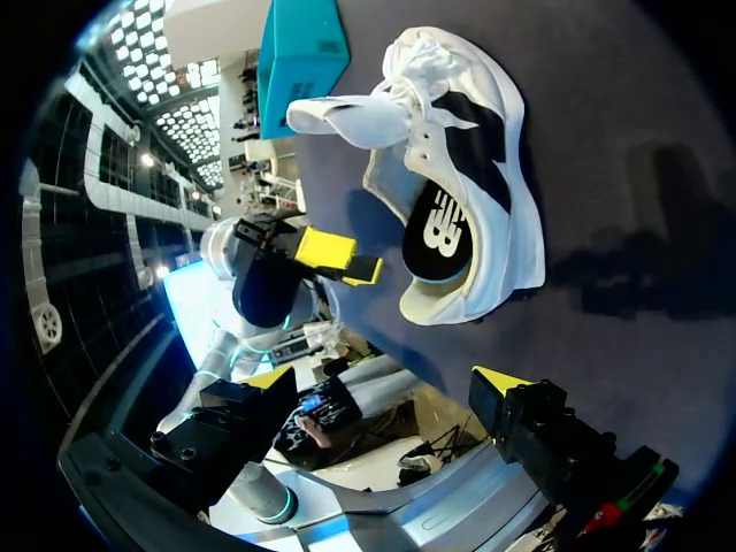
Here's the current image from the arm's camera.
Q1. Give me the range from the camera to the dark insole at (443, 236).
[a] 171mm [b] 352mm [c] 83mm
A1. a

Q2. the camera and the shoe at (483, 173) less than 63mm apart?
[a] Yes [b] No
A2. b

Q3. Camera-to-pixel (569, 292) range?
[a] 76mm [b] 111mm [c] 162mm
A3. c

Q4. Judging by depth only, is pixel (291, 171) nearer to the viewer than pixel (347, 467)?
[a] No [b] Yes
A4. a

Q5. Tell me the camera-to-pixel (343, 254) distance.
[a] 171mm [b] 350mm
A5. a

